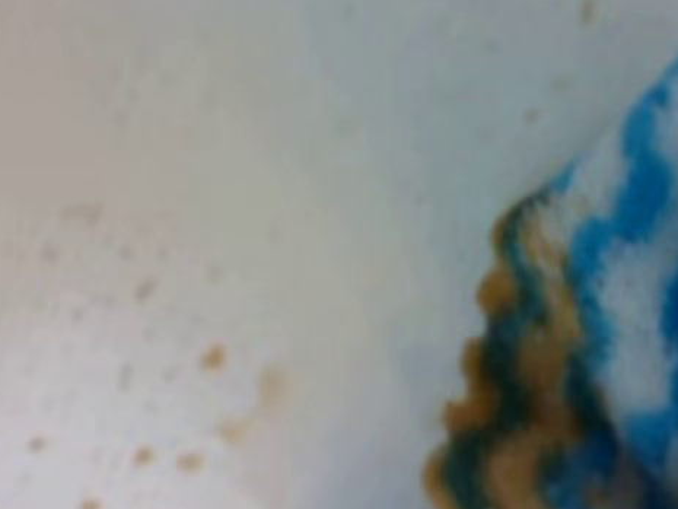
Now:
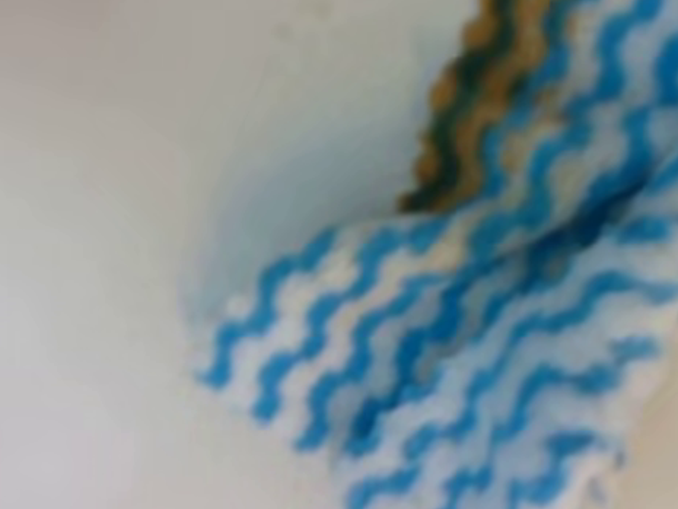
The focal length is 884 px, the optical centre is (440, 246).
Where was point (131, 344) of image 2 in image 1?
out of view
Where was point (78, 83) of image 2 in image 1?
out of view
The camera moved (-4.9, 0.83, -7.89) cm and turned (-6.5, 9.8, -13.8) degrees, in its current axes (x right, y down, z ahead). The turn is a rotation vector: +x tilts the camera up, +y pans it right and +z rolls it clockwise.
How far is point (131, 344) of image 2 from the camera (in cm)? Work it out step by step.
Same point in image 1: out of view, so can't triangulate
Depth by eye: about 25.2 cm
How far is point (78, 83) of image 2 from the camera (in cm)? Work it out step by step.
Same point in image 1: out of view, so can't triangulate
Depth by eye: about 24.0 cm
